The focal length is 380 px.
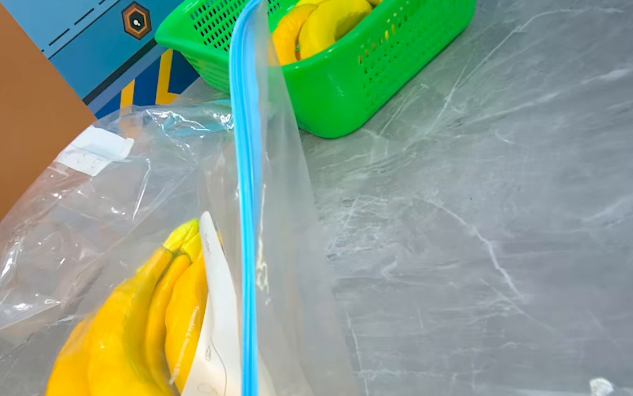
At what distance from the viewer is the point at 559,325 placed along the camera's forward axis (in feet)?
0.70

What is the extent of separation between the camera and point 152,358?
8.32 inches

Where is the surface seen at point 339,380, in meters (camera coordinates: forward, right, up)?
(0.223, 0.012, -0.101)

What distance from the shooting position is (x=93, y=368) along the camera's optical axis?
7.70 inches

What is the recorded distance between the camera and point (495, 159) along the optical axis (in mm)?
297

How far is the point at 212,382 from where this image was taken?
0.18 meters

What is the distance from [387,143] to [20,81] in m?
0.48

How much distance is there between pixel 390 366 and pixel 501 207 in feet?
0.40

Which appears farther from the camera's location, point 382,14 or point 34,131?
point 34,131

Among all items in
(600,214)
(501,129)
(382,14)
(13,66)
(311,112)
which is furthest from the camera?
(13,66)

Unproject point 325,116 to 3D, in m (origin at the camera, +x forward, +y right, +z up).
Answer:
(0.343, 0.004, 0.066)

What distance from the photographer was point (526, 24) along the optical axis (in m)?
0.39

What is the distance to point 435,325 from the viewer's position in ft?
0.76

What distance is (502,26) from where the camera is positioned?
397mm

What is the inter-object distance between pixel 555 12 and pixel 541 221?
0.720ft

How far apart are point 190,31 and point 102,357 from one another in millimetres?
451

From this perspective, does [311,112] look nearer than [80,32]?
Yes

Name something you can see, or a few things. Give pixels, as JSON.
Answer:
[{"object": "zip", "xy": [244, 187]}]
